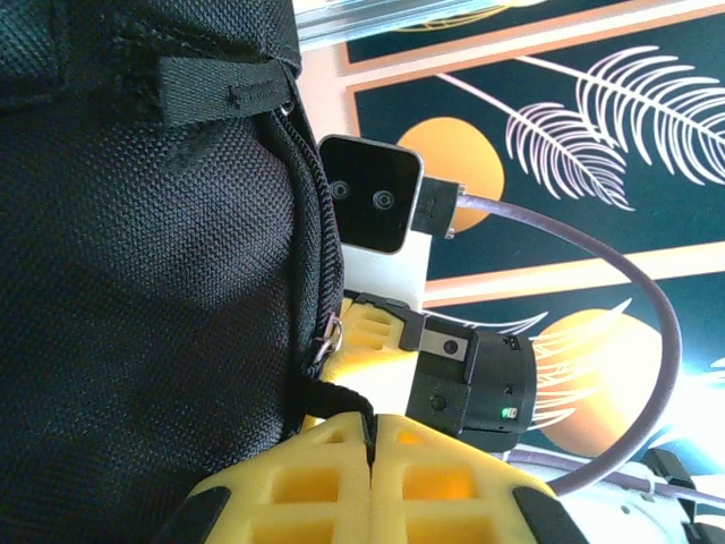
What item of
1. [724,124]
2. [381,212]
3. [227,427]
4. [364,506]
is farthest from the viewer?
[724,124]

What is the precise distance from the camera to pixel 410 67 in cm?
67.5

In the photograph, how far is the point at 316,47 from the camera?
68.7 centimetres

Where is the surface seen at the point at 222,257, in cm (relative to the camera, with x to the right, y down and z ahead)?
(-2.7, -0.3, 8.8)

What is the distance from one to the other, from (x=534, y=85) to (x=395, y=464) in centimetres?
69.8

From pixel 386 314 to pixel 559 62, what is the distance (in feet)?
2.092

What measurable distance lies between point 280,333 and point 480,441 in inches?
7.90

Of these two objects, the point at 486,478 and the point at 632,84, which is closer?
the point at 486,478

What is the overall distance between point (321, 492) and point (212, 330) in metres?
0.037

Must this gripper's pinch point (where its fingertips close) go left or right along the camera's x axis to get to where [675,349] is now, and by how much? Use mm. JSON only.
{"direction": "right", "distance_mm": 134}

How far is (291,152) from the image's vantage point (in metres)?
0.099

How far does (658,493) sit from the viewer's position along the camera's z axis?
0.966ft

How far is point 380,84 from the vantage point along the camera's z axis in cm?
68.5

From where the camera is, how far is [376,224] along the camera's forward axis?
18.3 centimetres

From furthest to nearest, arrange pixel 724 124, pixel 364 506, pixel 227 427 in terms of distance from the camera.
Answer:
pixel 724 124, pixel 227 427, pixel 364 506

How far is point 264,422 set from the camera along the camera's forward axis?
9.5 centimetres

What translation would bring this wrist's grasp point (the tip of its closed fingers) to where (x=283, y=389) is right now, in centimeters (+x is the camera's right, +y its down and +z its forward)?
(-1.8, -0.9, 0.5)

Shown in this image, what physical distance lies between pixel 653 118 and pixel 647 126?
1.2 centimetres

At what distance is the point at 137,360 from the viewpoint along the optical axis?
0.262 ft

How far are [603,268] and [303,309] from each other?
0.672 metres

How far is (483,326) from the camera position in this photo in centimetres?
70.3

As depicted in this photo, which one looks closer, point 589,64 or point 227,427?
point 227,427

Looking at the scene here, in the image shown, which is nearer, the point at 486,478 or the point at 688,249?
the point at 486,478

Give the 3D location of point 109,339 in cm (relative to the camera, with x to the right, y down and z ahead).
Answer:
(-4.3, 1.1, 7.7)

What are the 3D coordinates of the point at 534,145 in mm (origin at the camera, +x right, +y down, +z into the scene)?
(257, -190, 659)

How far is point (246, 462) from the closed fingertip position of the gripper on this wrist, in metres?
0.030

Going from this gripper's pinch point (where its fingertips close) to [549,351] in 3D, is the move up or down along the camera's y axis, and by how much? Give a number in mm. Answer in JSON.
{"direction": "down", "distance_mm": 85}
